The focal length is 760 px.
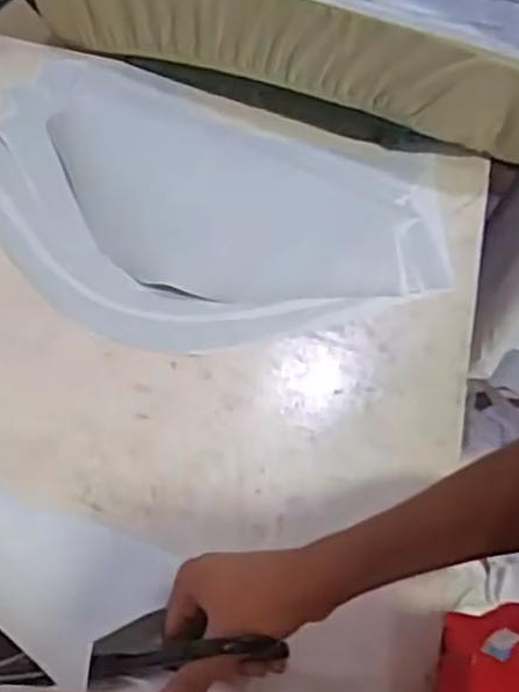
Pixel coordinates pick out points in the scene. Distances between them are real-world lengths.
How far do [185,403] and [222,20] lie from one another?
18.02 inches

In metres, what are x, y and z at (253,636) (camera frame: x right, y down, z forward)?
(-0.006, 0.168, 0.453)

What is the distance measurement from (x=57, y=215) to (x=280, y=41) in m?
0.318

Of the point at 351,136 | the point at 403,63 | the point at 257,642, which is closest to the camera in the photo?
the point at 257,642

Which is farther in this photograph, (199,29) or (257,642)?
(199,29)

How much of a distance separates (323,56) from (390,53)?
0.254 ft

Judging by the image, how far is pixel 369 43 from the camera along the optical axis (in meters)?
0.811

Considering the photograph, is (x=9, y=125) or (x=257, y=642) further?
(x=9, y=125)

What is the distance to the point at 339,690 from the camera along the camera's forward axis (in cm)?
52.9

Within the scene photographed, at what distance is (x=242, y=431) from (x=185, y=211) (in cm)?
26.3

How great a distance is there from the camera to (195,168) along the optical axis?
2.654 feet

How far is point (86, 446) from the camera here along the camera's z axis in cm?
61.3

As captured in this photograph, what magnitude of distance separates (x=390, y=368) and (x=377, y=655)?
0.249 metres

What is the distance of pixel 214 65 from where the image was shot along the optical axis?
877mm

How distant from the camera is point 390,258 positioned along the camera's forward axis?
77.3cm

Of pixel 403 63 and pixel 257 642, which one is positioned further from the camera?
pixel 403 63

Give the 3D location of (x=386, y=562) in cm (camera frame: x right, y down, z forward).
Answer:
(7.4, 13.0, 48.2)

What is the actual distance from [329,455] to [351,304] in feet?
0.555

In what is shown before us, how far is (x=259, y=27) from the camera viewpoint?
0.840 metres

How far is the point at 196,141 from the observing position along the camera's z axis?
2.723 feet

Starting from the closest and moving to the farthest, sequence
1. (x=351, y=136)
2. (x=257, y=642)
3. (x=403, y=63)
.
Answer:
(x=257, y=642) → (x=403, y=63) → (x=351, y=136)

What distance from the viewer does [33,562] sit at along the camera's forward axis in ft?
1.637

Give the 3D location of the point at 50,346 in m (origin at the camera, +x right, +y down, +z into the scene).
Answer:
(-0.190, 0.000, 0.671)
